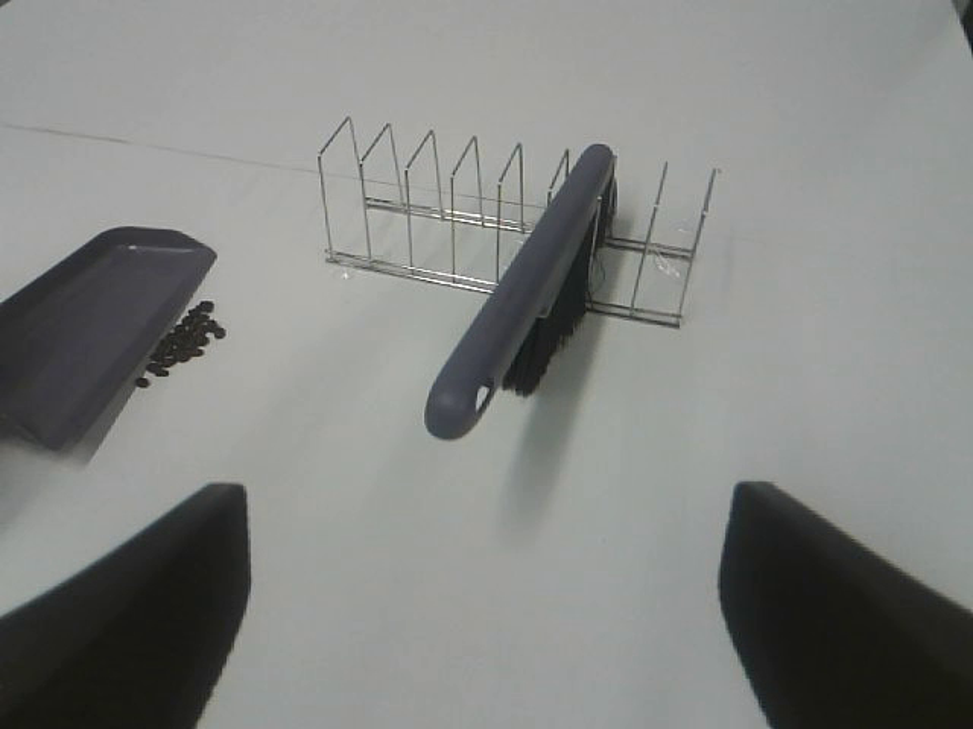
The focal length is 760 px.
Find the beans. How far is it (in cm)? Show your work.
Location: (183, 336)
Endpoints: (138, 378), (213, 318)
Size in pixels = sqrt((213 - 138)^2 + (378 - 318)^2) = 96 px
Physical size ≈ 7.0 cm
Distance = focal length * physical size / size in pixels = 760 * 7.0 / 96 = 55.4 cm
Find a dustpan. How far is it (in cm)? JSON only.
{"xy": [91, 313], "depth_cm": 59.9}
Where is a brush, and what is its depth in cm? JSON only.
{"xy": [525, 290], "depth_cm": 45.1}
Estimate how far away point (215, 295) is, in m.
0.617
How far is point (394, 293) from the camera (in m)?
0.620
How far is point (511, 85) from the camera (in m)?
0.826
